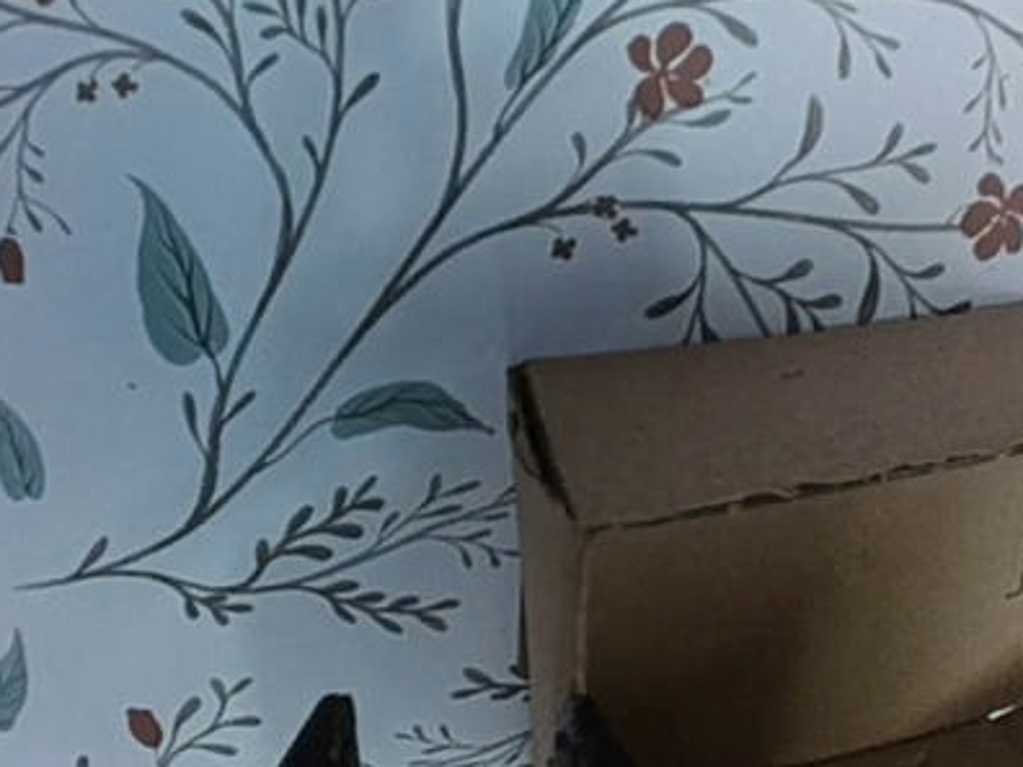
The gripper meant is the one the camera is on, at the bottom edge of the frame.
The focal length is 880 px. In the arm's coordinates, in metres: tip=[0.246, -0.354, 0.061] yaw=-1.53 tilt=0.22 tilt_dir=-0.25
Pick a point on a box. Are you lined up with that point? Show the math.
Box: pixel (815, 553)
Going straight down, the gripper lands at: (437, 503)
Error right in the picture: about 0.068 m
Error up in the picture: about -0.009 m
Picture right, in the arm's axes = (cos(yaw), sin(yaw)) = (cos(-1.53), sin(-1.53)) = (0.041, -0.999)
Picture up, in the arm's axes = (-sin(yaw), cos(yaw)) = (0.999, 0.041)
Move = error right * picture right + error up * picture up = 0.068 * (0.041, -0.999) + (-0.009) * (0.999, 0.041) = (-0.006, -0.068) m
Goal = tip + move = (0.246, -0.354) + (-0.006, -0.068) = (0.240, -0.422) m
Distance to move = sqrt((-0.006)^2 + (-0.068)^2) = 0.068 m
Lined up (within 0.02 m)? 0.068 >= 0.02, so no
